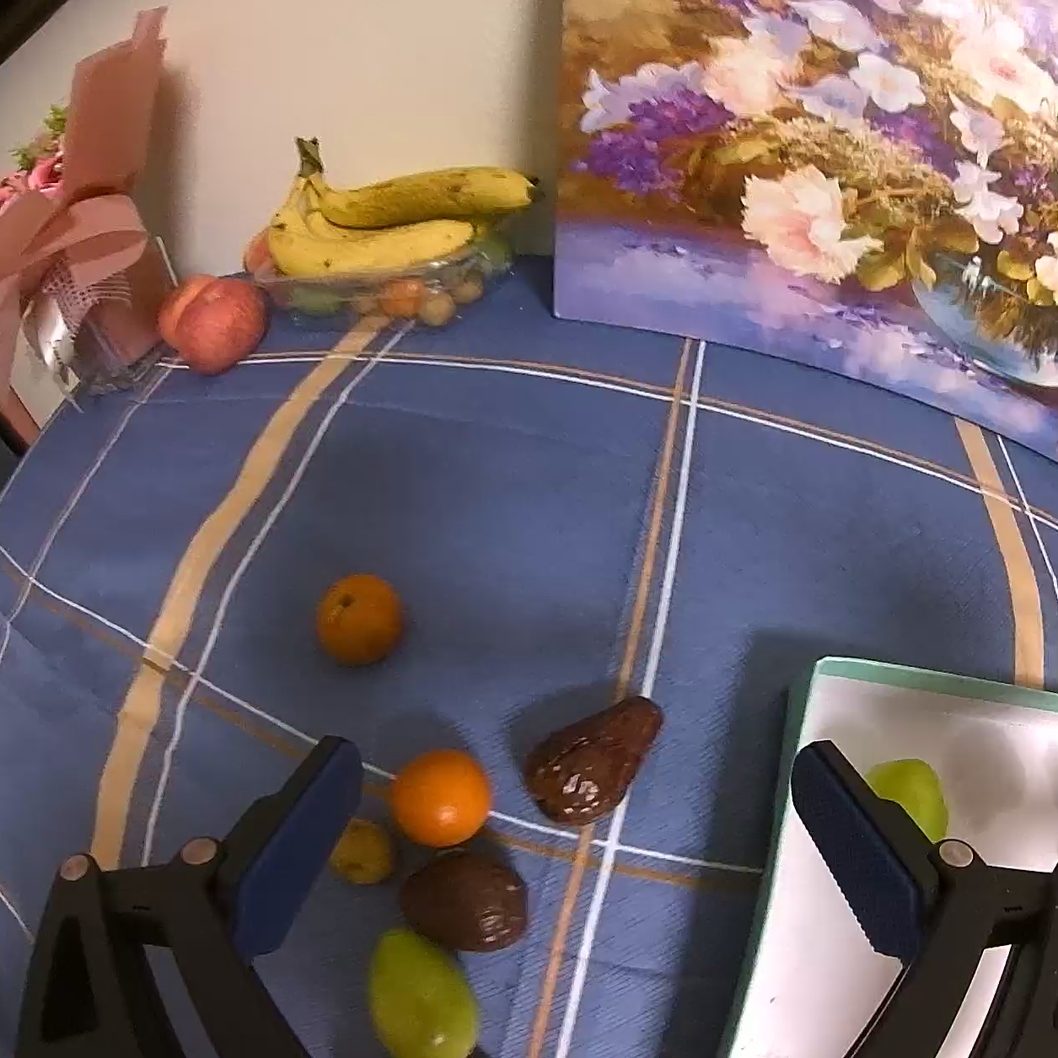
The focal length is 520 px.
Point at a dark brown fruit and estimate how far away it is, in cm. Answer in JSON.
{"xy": [594, 771], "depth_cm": 16.0}
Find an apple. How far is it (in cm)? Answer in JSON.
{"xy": [212, 322], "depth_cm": 27.5}
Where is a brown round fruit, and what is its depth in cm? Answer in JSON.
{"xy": [465, 899], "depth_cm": 14.0}
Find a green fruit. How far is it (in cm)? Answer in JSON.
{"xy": [421, 999], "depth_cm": 11.8}
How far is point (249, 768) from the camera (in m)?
0.179
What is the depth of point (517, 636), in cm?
20.8
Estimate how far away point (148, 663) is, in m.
0.199
